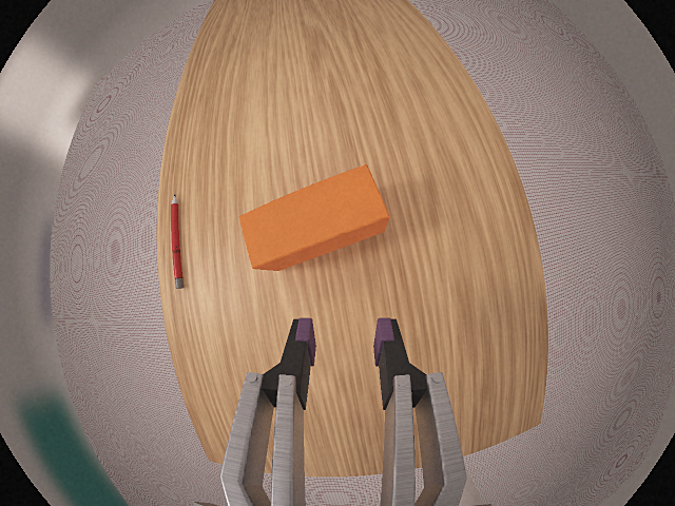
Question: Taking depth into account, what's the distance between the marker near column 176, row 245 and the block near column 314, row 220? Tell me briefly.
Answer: It's about 21.0 centimetres.

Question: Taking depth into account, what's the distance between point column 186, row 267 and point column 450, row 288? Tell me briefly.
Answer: It's about 32.0 centimetres.

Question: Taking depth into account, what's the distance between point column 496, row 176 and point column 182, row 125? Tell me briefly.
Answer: It's about 47.0 centimetres.

